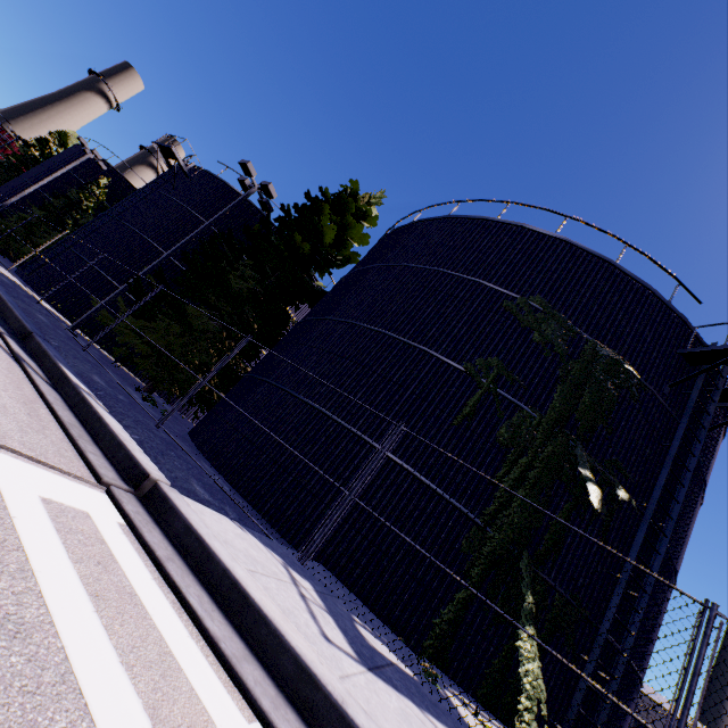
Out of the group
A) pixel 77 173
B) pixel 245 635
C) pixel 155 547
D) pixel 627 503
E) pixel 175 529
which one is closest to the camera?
pixel 245 635

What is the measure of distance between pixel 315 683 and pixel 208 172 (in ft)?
90.3

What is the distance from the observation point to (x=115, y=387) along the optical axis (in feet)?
31.4

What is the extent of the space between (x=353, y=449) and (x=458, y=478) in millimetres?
2632

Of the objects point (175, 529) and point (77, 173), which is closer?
point (175, 529)

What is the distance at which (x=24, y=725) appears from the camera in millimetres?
1219

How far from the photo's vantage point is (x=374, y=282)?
1334 cm

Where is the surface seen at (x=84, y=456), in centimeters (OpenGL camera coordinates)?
(-284, -94, -371)

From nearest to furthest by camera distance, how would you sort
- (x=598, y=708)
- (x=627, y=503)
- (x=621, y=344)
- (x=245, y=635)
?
(x=245, y=635) → (x=598, y=708) → (x=627, y=503) → (x=621, y=344)

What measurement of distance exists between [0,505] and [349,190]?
21101mm

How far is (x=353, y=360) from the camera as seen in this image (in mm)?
10883

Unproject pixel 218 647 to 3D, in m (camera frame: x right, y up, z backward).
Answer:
(-0.96, -1.89, -2.42)

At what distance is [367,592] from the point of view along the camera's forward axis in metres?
7.62

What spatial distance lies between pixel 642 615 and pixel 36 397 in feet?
41.1

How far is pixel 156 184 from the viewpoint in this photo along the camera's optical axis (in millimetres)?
23906

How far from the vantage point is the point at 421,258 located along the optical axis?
13078 mm

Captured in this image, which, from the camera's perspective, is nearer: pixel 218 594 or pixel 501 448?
pixel 218 594

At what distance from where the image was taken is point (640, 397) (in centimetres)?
1024

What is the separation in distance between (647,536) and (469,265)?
29.9ft

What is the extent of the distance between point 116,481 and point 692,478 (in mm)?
14540

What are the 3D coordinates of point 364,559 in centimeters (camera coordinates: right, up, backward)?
(1, -422, -788)

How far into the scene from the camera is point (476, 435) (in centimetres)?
910

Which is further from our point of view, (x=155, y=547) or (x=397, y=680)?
(x=397, y=680)
